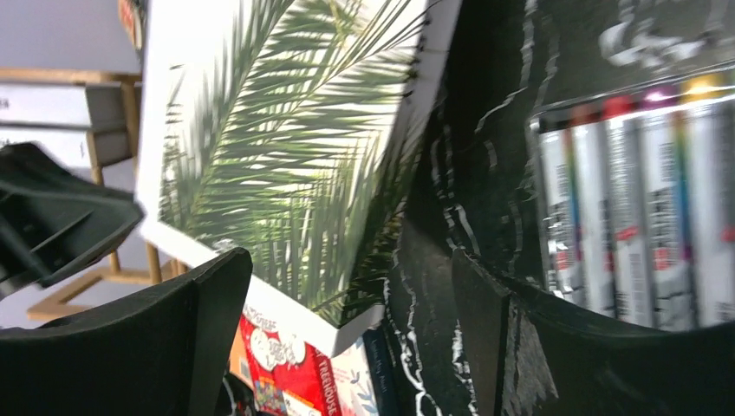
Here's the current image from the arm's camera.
Seen from the camera, which is farther off, point <620, 127> or point <430, 347>? Answer: point <430, 347>
Is point <468, 284> or is point <520, 396> the farther one from the camera? Answer: point <468, 284>
So how far away from us is point <83, 146> in this picture? Answer in mm. Answer: 435 millimetres
depth from camera for point <374, 311>
Answer in mm. Answer: 202 millimetres
How far away does point <155, 53> sit from the point where this was shot? Answer in mm. Answer: 218 millimetres
